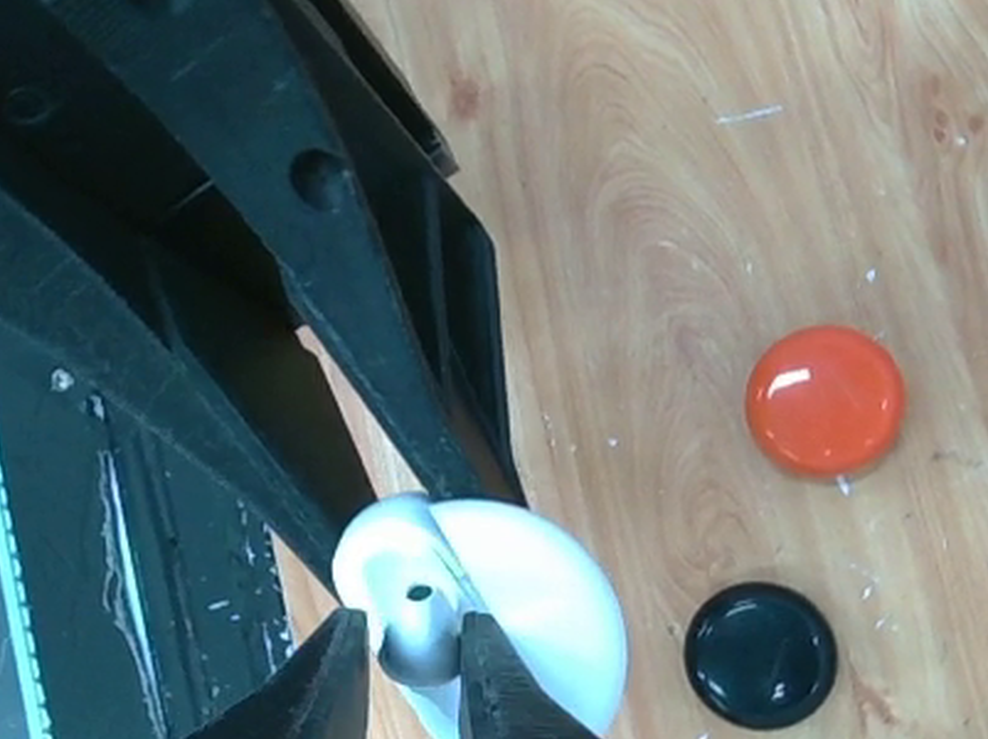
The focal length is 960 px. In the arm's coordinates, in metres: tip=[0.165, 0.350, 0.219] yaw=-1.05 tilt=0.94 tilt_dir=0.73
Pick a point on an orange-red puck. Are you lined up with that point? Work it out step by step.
Orange-red puck: at (824, 395)
Where the gripper would land, going straight down: (416, 636)
Offset right in the image: about 0.079 m
Offset up in the image: about 0.064 m
Image right, in the arm's axes = (cos(yaw), sin(yaw)) = (cos(-1.05), sin(-1.05)) = (0.498, -0.867)
Image up, in the arm's axes = (-sin(yaw), cos(yaw)) = (0.867, 0.498)
Move = offset right * image right + offset up * image up = 0.079 * (0.498, -0.867) + 0.064 * (0.867, 0.498) = (0.095, -0.037) m
Goal = tip + move = (0.165, 0.350) + (0.095, -0.037) = (0.260, 0.313) m
Length of the move = sqrt(0.095^2 + (-0.037)^2) = 0.102 m
Lined up (within 0.02 m)? 0.102 >= 0.02, so no
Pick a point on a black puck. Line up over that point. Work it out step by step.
Black puck: at (760, 641)
Where the gripper would land, going straight down: (416, 636)
Offset right in the image: about 0.059 m
Offset up in the image: about -0.015 m
Image right, in the arm's axes = (cos(yaw), sin(yaw)) = (cos(-1.05), sin(-1.05)) = (0.498, -0.867)
Image up, in the arm's axes = (-sin(yaw), cos(yaw)) = (0.867, 0.498)
Move = offset right * image right + offset up * image up = 0.059 * (0.498, -0.867) + (-0.015) * (0.867, 0.498) = (0.016, -0.059) m
Goal = tip + move = (0.165, 0.350) + (0.016, -0.059) = (0.181, 0.291) m
Length of the move = sqrt(0.016^2 + (-0.059)^2) = 0.061 m
Lined up before moving (within 0.02 m)? 0.061 >= 0.02, so no
